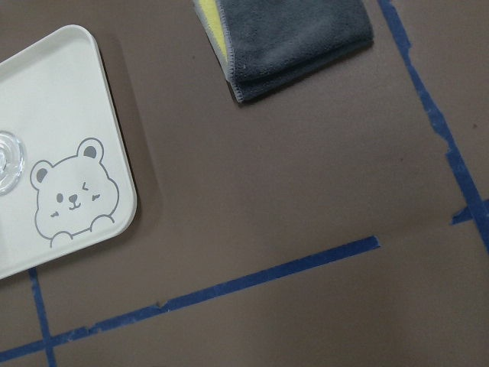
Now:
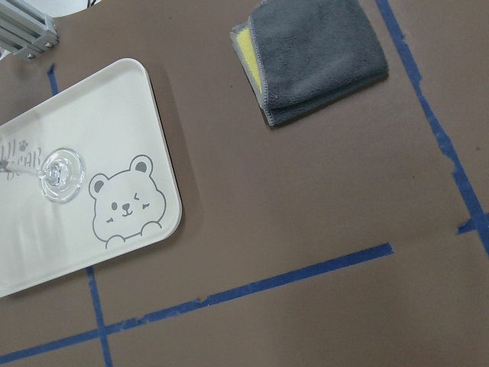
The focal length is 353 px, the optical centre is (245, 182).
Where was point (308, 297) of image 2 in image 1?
[283, 299]
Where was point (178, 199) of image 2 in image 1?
[132, 188]
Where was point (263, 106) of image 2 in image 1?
[229, 79]
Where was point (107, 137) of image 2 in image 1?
[50, 117]
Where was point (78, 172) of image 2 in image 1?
[17, 159]
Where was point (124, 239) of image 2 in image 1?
[72, 236]
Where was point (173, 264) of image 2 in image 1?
[128, 264]
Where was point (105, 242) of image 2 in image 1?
[50, 240]
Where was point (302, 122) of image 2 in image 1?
[275, 98]
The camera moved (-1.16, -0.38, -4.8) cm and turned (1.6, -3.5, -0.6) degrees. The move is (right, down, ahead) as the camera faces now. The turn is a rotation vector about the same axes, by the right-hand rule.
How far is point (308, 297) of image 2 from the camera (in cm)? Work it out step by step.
Match in image 1: (283, 299)
Lens distortion: small
Without the rotation = (283, 299) rotated by (-1.6, 3.5, 0.6) degrees = (304, 312)
Parallax in y = 312 - 297 = 15 px
Pixels from centre = 312 - 182 = 130 px
Depth = (focal length * move down - pixels from centre * move ahead) / parallax = (353 * (-0.38) - 130 * (-4.8)) / 15 = (-134.14 - (-624)) / 15 = 489.86 / 15 = 32.7 cm
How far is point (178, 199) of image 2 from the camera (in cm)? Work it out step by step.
Match in image 1: (132, 188)
Lens distortion: small
Without the rotation = (132, 188) rotated by (-1.6, 3.5, 0.6) degrees = (155, 197)
Parallax in x = 155 - 178 = -23 px
Pixels from centre = 155 - 245 = -90 px
Depth = (focal length * move right - pixels from centre * move ahead) / parallax = (353 * (-1.16) - (-90) * (-4.8)) / (-23) = (-409.48 - 432) / (-23) = -841.48 / (-23) = 36.6 cm
